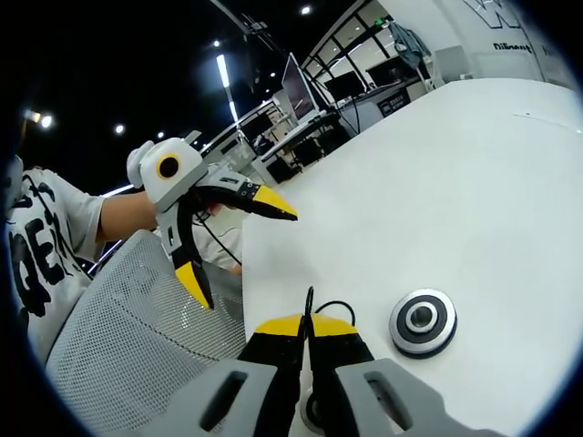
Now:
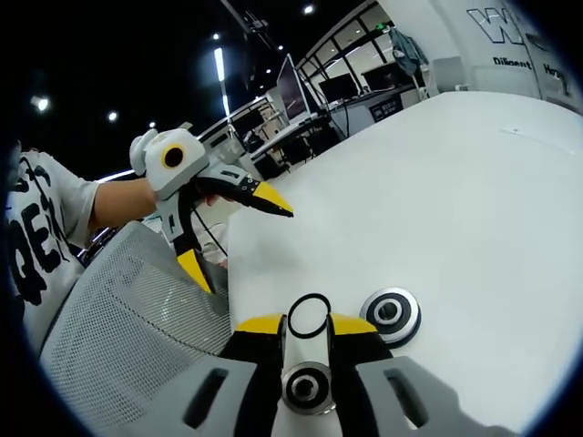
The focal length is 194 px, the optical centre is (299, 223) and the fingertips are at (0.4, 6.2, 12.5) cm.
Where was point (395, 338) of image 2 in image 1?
[430, 348]
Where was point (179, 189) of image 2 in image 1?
[178, 200]
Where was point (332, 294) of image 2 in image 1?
[353, 299]
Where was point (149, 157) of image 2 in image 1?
[145, 169]
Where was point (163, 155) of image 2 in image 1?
[157, 166]
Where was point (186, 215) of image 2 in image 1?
[185, 226]
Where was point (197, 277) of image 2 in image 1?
[194, 291]
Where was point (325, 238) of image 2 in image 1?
[340, 240]
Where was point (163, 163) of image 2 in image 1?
[158, 174]
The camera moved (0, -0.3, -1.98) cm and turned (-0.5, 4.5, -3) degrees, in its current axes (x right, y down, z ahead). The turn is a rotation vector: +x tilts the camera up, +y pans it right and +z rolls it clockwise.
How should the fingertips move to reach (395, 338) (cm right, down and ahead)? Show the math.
Same point in image 1: (430, 348)
Lens distortion: too large to triangulate
Depth ≈ 9.4 cm
Right of the camera ≈ 6.0 cm
Down from the camera ≈ 7.2 cm
From the fingertips = (right, down, depth) − fingertips = (6.0, 7.2, 9.4) − (0.4, 6.2, 12.5) = (5.6, 1.0, -3.1) cm
Would the fingertips close on that exact spot? no
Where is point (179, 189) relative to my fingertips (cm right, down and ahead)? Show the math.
Same point in image 1: (178, 200)
Lens distortion: too large to triangulate
Depth ≈ 19.5 cm
Right of the camera ≈ -14.2 cm
Down from the camera ≈ -4.0 cm
From the fingertips = (right, down, depth) − fingertips = (-14.2, -4.0, 19.5) − (0.4, 6.2, 12.5) = (-14.6, -10.2, 7.0) cm
Would the fingertips close on that exact spot? no
